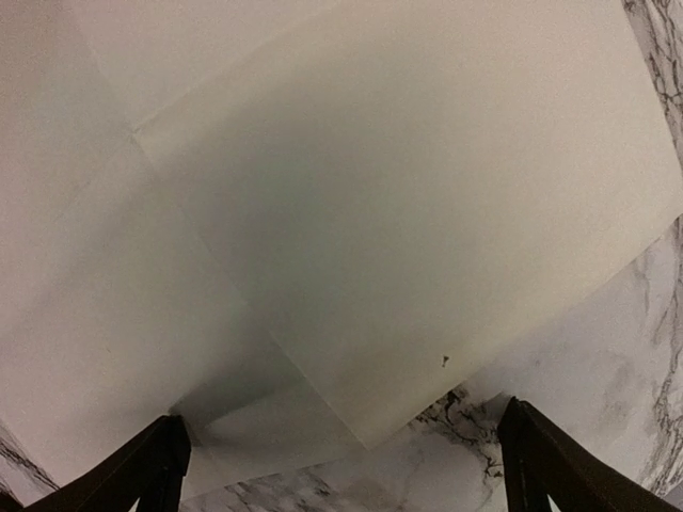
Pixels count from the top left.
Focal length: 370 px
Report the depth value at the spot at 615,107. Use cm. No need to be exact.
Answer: approximately 7 cm
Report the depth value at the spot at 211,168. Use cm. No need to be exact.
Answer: approximately 8 cm
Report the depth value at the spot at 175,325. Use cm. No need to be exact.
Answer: approximately 9 cm
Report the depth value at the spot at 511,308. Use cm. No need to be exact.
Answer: approximately 9 cm
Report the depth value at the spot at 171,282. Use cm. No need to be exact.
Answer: approximately 8 cm
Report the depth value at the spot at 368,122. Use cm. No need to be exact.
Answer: approximately 8 cm
